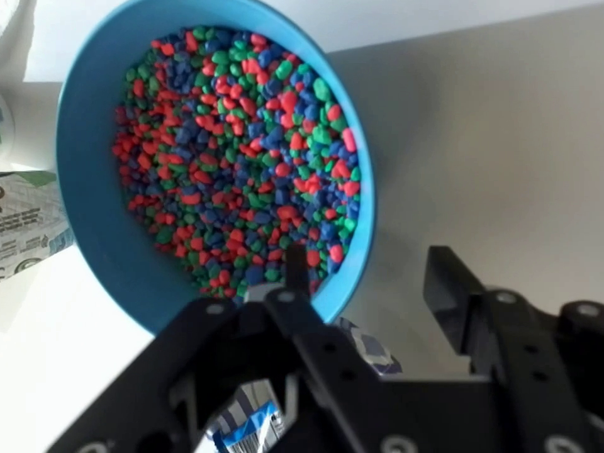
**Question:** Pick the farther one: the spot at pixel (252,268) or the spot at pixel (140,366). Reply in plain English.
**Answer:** Of the spot at pixel (252,268) and the spot at pixel (140,366), the camera is farther from the spot at pixel (252,268).

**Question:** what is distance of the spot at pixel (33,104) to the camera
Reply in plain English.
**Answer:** Seen from the camera, the spot at pixel (33,104) lies at a depth of 0.335 m.

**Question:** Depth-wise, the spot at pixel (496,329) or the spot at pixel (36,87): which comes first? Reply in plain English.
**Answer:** Comparing the spot at pixel (496,329) with the spot at pixel (36,87), the nearer to the camera is the spot at pixel (496,329).

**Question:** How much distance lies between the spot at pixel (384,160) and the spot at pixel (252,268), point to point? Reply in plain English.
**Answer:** The actual distance between the spot at pixel (384,160) and the spot at pixel (252,268) is close to 0.091 m.

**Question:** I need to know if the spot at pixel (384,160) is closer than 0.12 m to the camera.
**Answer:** No.

